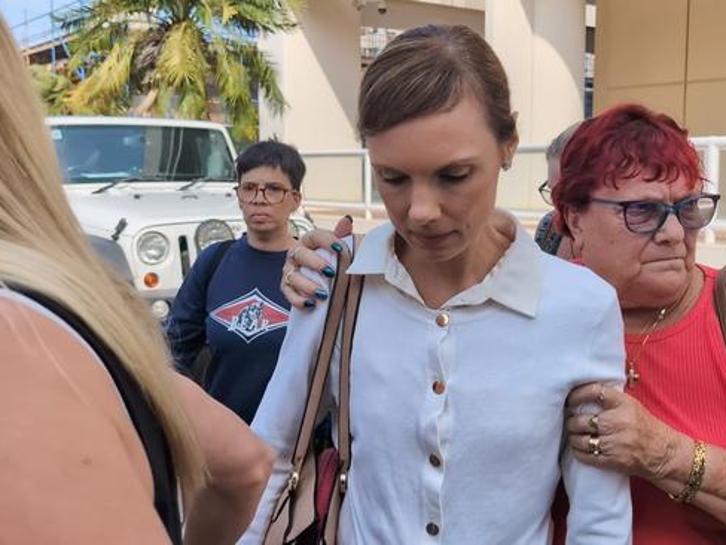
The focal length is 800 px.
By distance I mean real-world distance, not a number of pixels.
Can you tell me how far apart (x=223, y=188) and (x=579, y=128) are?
19.2 feet

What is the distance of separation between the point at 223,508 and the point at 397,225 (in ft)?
1.85

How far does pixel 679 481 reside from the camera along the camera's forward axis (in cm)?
149

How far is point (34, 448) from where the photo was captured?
2.27 ft

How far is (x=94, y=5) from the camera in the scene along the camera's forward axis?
1693cm

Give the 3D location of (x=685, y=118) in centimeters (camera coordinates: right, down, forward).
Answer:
(540, -258, 1316)

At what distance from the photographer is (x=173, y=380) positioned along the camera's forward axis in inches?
40.0

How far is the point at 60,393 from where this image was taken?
726mm

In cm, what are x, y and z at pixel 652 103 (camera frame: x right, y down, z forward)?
(494, -288, 1342)

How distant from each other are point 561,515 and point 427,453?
0.36 metres

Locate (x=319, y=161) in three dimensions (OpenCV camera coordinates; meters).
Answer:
(-0.72, -1.83, 13.19)

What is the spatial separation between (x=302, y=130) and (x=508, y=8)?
5.89 meters

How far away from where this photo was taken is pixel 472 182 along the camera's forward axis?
1.36 meters

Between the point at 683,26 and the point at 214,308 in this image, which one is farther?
the point at 683,26

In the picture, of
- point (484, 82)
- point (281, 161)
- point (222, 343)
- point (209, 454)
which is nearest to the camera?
point (209, 454)

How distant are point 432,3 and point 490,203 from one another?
16.9 meters

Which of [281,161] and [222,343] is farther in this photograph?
[281,161]

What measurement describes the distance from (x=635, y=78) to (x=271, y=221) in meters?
11.8

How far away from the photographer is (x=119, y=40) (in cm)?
1714

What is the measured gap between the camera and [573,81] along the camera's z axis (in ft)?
37.9

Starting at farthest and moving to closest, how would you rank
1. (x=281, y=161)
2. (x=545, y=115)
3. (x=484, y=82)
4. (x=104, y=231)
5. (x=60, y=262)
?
(x=545, y=115) → (x=104, y=231) → (x=281, y=161) → (x=484, y=82) → (x=60, y=262)

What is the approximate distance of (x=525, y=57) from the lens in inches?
458

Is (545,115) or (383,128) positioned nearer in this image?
(383,128)
